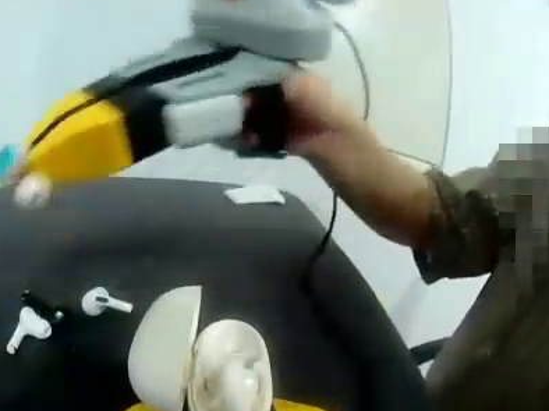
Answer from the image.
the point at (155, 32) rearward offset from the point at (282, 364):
0.455 m.
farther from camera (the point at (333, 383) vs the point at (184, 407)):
The point at (333, 383).
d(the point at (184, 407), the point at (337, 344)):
0.122 m.
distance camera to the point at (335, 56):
0.652 m.
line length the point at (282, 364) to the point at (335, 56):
0.699 m.
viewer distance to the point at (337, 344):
0.169 m.
